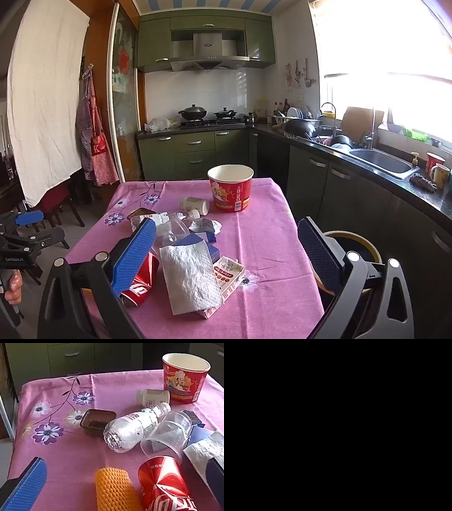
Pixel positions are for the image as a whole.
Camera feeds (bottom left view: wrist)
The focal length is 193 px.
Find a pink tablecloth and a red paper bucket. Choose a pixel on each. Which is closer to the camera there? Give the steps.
Pink tablecloth: at (64, 467), depth ≈ 32.6 cm
Red paper bucket: at (184, 376), depth ≈ 46.4 cm
Compare the depths: 32.6 < 46.4
Answer: pink tablecloth
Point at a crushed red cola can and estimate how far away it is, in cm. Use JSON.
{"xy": [165, 498], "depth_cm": 21.4}
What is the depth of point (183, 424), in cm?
33.1
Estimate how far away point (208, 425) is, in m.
0.43
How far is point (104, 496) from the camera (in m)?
0.25
